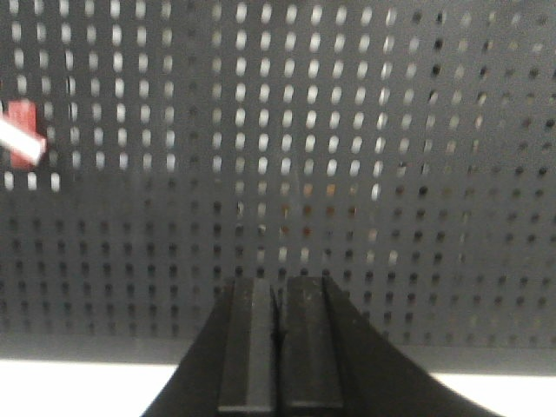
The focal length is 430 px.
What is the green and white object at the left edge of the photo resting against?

The object at the left edge is red and white, not green and white, and it appears to be against the perforated panel.

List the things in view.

perforated panel, red and white object, black gripper, white surface

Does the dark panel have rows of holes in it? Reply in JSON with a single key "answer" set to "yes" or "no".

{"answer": "yes"}

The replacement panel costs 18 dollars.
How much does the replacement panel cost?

18 dollars

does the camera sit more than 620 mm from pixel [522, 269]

nope

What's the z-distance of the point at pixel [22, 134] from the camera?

Approximately 277 mm.

